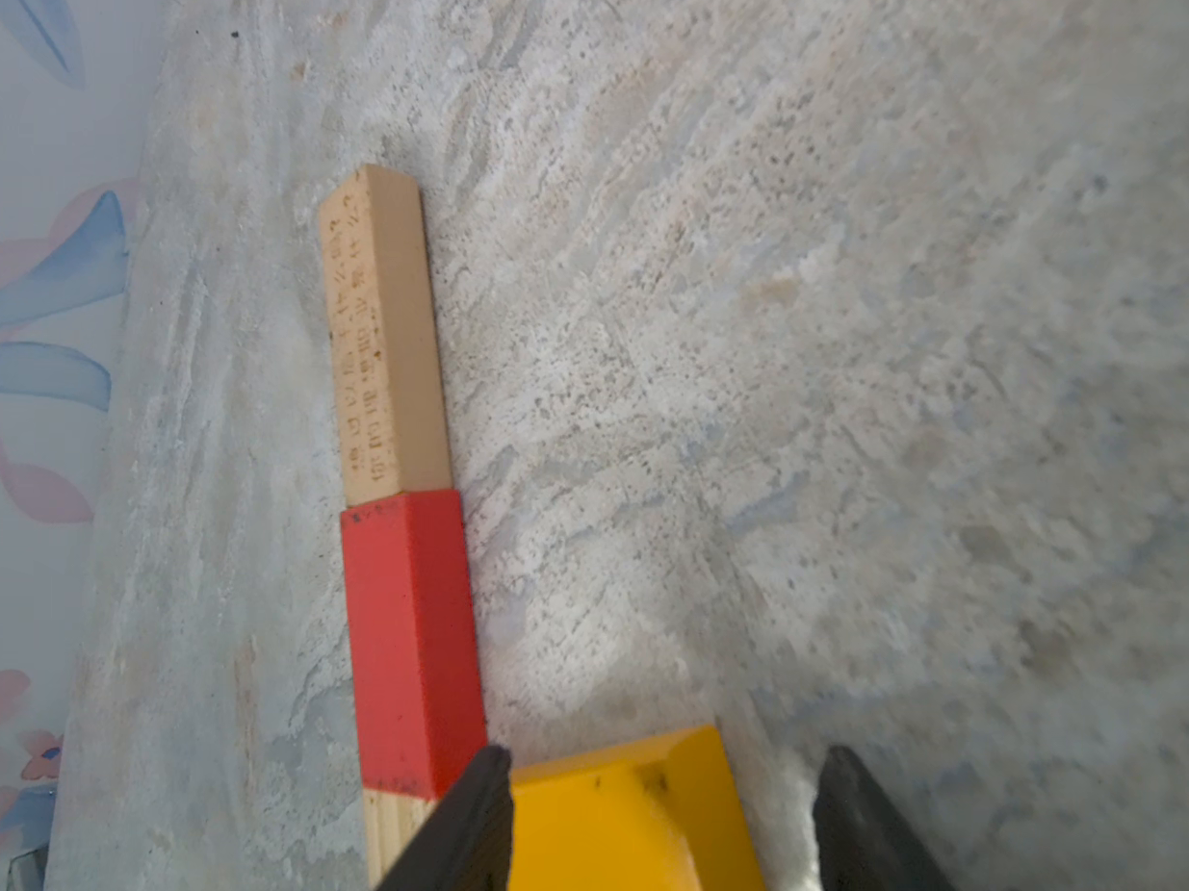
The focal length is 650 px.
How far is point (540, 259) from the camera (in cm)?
14.1
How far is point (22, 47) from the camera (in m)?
0.313
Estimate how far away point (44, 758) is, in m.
0.421
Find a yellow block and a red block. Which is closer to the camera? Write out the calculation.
Yellow block: pixel (637, 878), depth ≈ 10.2 cm
Red block: pixel (400, 537), depth ≈ 14.3 cm
Comparison: 10.2 < 14.3
Answer: yellow block
